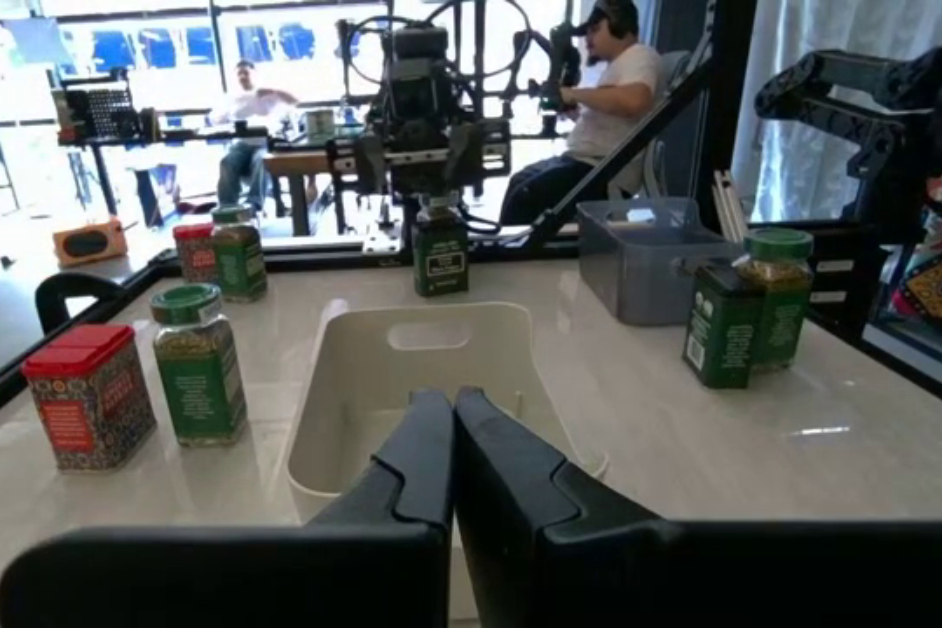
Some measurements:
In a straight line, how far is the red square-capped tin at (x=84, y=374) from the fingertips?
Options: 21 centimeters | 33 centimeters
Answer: 33 centimeters
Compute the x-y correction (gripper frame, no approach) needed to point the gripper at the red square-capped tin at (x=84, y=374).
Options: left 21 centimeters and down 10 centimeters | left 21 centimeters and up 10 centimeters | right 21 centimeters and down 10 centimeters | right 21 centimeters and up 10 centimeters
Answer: left 21 centimeters and down 10 centimeters
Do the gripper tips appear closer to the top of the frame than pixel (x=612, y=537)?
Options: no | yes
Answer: yes
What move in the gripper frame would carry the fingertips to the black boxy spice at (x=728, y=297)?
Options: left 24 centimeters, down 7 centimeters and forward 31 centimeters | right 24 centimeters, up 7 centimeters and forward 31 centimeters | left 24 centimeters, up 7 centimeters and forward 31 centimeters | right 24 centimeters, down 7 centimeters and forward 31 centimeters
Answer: right 24 centimeters, down 7 centimeters and forward 31 centimeters
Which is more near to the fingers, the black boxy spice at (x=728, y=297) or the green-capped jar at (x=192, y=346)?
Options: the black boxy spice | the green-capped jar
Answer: the green-capped jar
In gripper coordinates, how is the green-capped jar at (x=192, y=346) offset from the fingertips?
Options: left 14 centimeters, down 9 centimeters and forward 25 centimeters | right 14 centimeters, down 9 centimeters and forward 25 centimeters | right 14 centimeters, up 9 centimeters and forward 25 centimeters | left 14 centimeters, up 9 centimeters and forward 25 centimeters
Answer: left 14 centimeters, down 9 centimeters and forward 25 centimeters
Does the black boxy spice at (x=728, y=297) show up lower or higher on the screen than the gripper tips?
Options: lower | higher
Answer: higher
